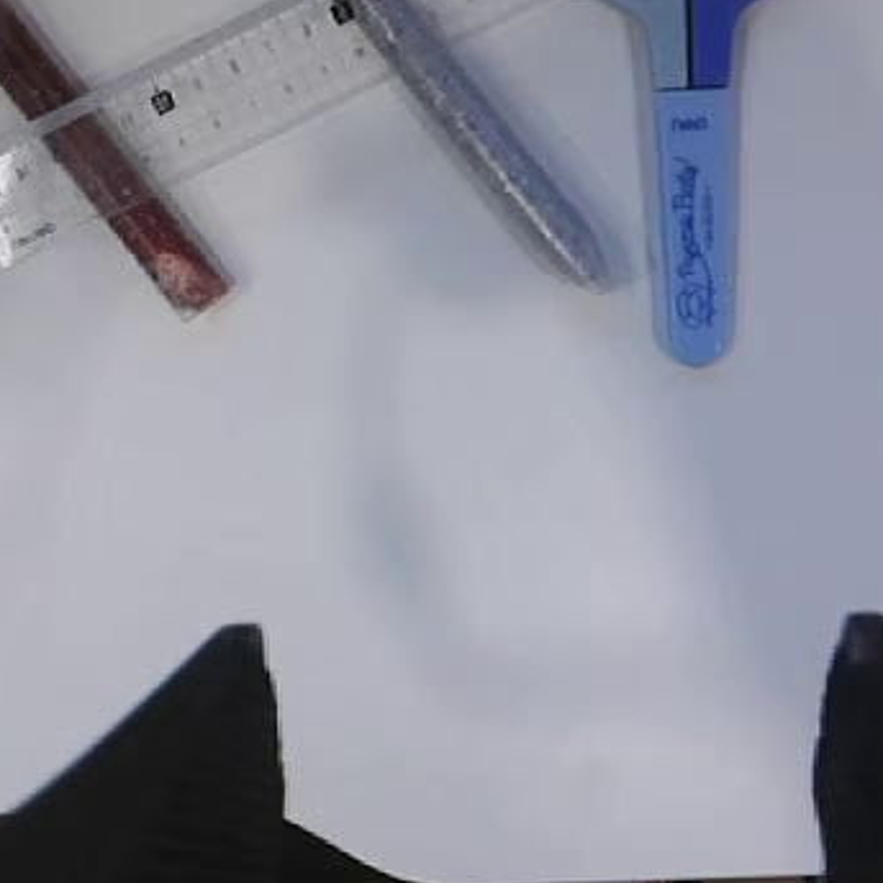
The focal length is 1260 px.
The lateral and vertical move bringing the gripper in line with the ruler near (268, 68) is 2.5 inches to the left and 0.7 inches up.
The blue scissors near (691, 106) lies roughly 8.5 inches from the fingertips.
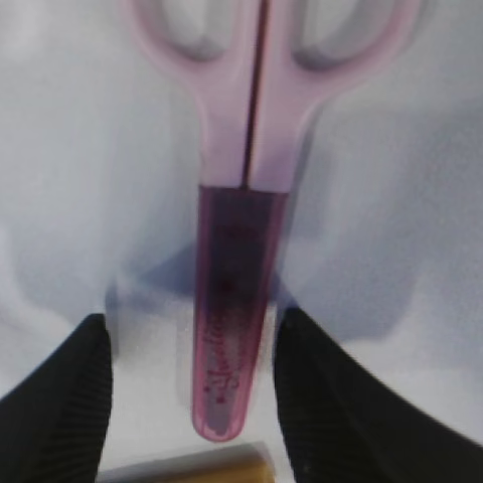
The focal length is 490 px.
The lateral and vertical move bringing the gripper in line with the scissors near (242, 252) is 0.4 inches to the right and 0.9 inches up.
